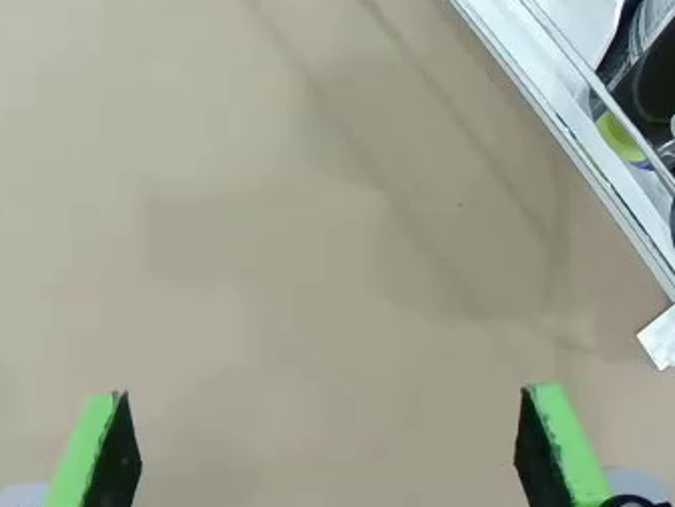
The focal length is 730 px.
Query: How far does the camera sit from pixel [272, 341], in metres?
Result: 0.265
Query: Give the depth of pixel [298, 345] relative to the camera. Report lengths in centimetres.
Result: 26.4
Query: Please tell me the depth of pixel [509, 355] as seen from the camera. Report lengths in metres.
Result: 0.256
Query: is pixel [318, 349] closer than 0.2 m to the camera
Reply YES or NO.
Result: NO
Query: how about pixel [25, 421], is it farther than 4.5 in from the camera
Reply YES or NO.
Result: YES
